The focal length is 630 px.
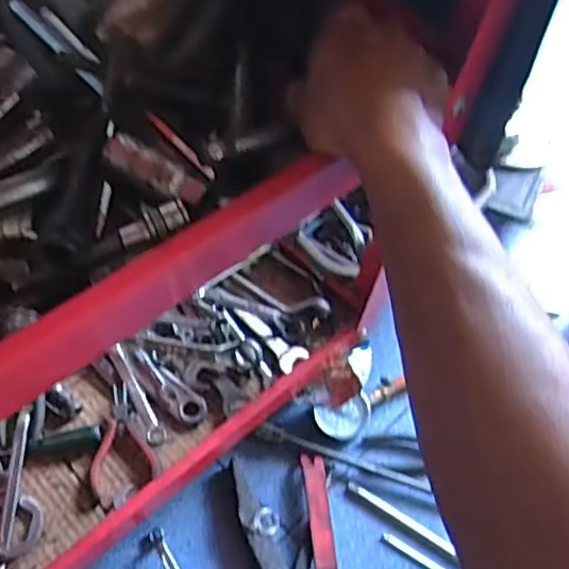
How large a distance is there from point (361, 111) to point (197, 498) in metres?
0.46

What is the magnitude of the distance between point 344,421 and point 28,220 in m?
0.43

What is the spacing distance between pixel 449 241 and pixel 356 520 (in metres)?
0.43

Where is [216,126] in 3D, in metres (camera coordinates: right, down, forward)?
(-0.044, -0.099, 0.413)

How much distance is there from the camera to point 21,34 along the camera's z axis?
1.470ft

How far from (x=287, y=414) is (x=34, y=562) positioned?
0.963ft

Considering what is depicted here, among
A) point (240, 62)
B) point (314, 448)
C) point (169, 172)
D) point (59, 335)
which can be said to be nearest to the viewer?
point (59, 335)

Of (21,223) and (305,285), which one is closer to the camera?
(21,223)

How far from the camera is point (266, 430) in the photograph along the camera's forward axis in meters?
0.67

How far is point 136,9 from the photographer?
1.286 ft

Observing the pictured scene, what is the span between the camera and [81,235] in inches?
12.87

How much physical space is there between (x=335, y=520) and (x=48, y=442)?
30.1cm

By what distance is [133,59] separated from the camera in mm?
390

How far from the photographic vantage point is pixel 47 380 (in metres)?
0.29

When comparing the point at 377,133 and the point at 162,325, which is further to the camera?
the point at 162,325

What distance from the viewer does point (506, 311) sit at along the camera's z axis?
0.28 metres

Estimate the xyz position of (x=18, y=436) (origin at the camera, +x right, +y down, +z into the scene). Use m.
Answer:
(-0.255, 0.146, 0.582)

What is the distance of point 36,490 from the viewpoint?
1.864ft

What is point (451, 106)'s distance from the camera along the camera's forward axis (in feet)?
1.40

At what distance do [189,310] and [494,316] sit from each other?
454 mm

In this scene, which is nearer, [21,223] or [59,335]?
[59,335]

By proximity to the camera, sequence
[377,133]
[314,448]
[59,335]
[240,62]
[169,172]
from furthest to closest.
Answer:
[314,448] → [240,62] → [169,172] → [377,133] → [59,335]

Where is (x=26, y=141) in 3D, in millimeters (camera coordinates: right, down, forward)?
(-153, -83, 374)
